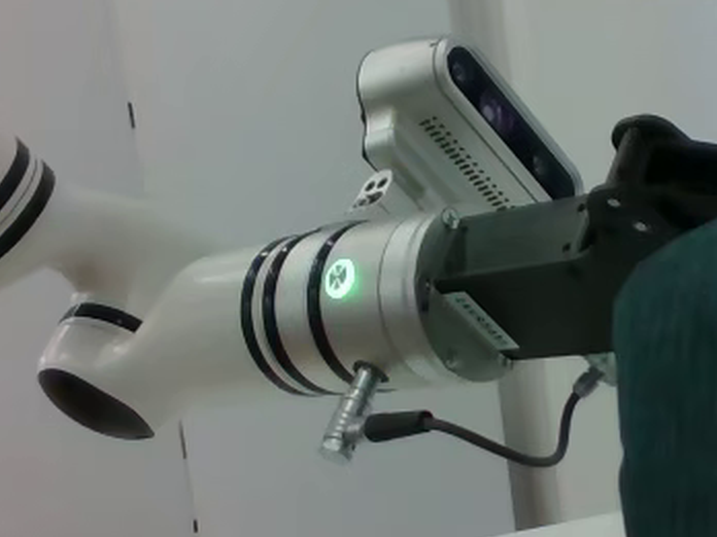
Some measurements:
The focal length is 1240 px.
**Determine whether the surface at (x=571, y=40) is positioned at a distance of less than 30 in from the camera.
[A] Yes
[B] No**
B

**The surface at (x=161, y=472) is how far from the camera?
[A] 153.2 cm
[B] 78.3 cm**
A

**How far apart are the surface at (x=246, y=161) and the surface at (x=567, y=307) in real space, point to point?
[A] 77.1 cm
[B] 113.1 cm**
B

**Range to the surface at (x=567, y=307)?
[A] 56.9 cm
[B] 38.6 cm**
B

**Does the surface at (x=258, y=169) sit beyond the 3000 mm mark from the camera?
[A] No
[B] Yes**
A

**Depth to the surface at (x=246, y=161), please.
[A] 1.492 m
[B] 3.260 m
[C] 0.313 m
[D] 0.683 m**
A

